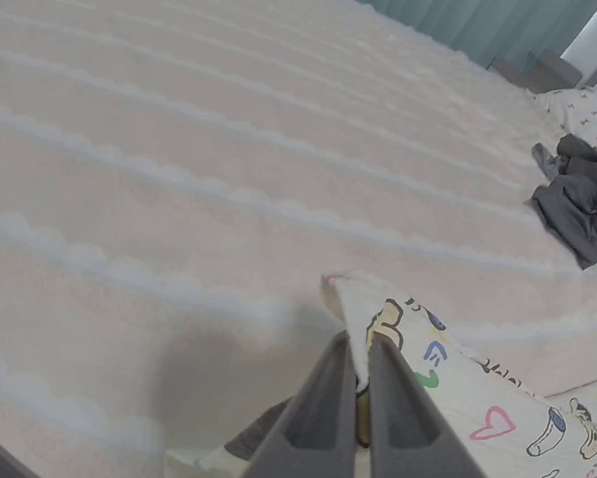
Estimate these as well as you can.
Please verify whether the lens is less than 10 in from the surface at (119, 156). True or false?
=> True
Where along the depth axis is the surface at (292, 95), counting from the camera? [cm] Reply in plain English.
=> Measured from the camera, the surface at (292, 95) is 30.8 cm away.
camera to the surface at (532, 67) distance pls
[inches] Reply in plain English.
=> The surface at (532, 67) is at a depth of 45.2 in.
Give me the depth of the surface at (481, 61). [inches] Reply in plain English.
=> From the lens, the surface at (481, 61) is about 47.6 in away.
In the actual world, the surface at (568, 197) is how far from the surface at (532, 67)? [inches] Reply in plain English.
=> Measured point to point, the surface at (568, 197) and the surface at (532, 67) are 59.4 in apart.
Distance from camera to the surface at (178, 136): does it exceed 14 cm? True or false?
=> True
